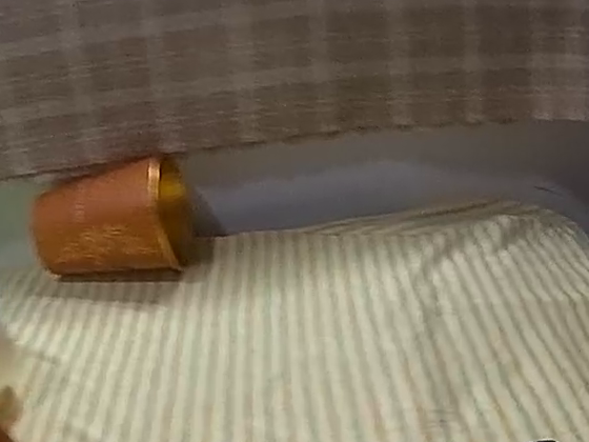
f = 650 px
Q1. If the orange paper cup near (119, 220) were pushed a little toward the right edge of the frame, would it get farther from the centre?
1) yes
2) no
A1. 2

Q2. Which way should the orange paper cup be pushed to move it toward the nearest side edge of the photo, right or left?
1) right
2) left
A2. 2

